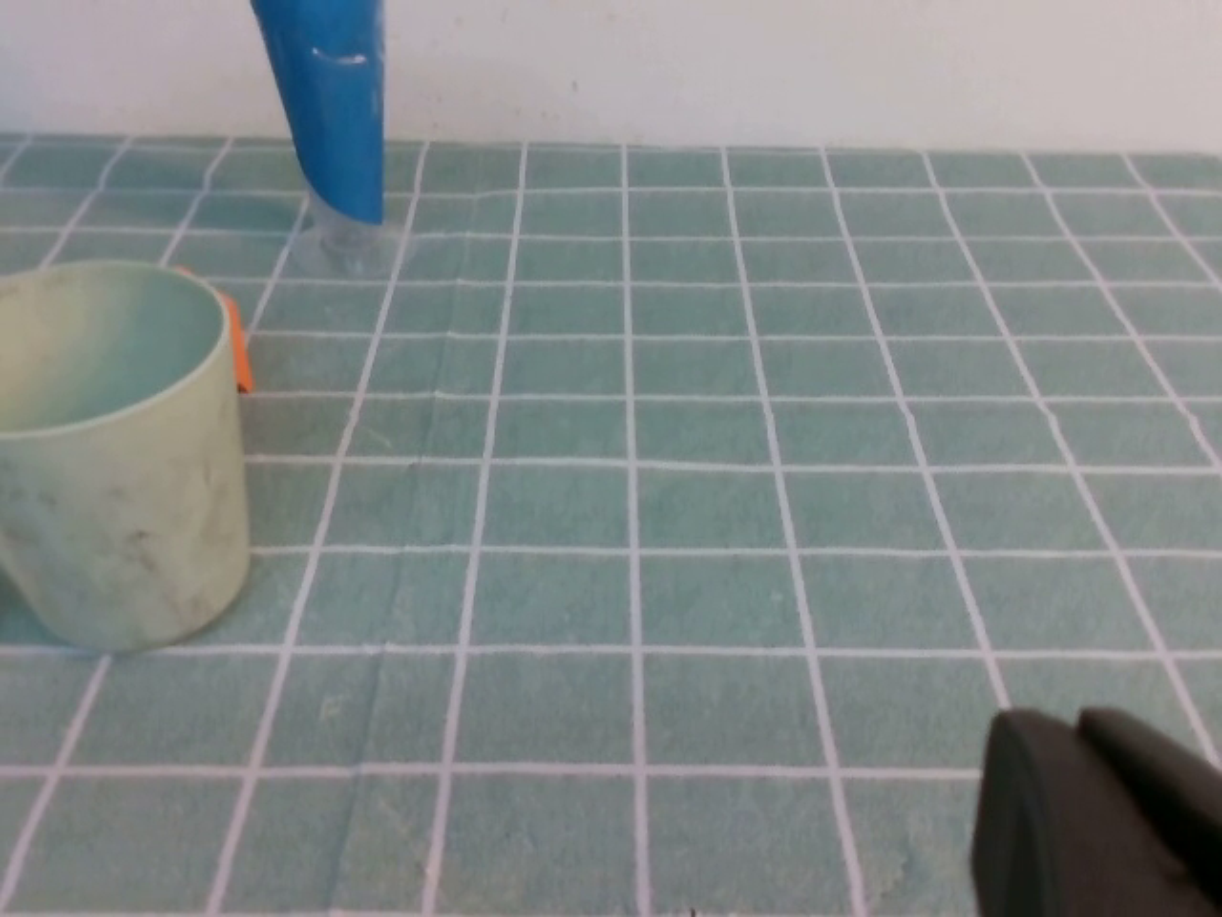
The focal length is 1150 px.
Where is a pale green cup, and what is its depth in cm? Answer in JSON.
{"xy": [125, 530], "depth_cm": 28.2}
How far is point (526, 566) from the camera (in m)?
0.35
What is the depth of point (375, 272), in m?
0.48
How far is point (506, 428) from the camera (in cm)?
39.9
